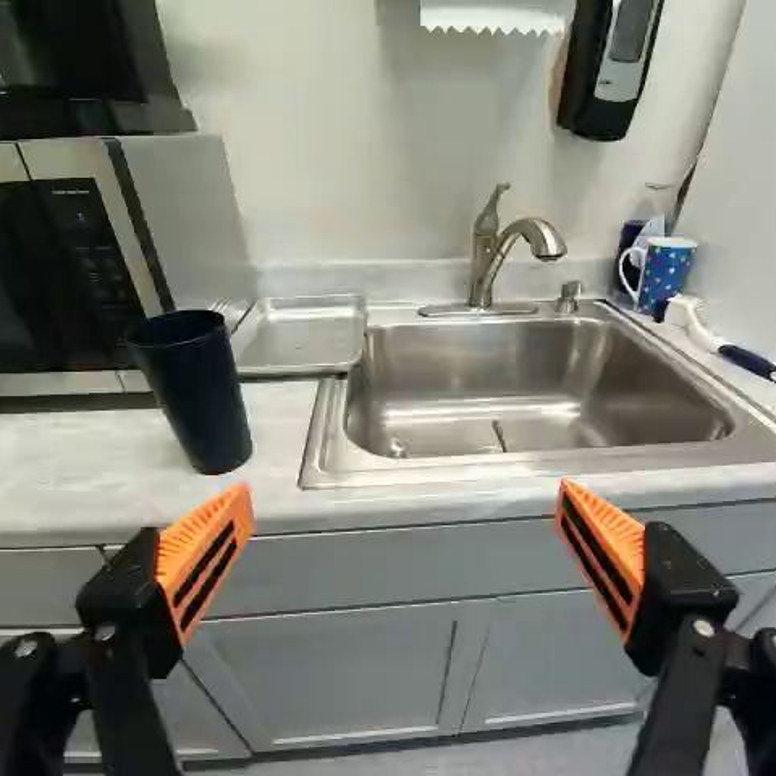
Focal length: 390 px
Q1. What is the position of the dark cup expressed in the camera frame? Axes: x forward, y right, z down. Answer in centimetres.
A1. (34.8, -19.7, -4.7)

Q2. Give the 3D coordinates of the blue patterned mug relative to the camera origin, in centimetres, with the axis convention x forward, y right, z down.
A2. (74.0, 51.1, -27.9)

